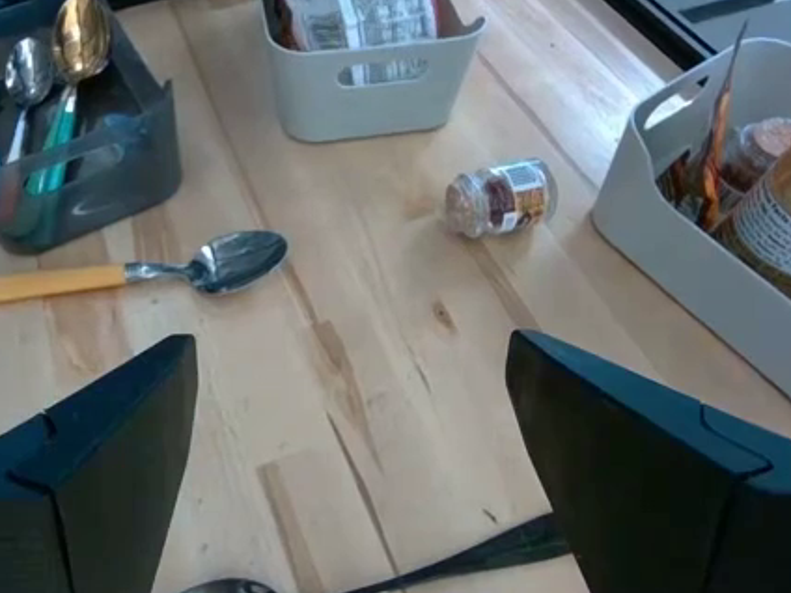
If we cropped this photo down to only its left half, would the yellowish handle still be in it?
Yes
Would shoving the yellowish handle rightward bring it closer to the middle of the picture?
Yes
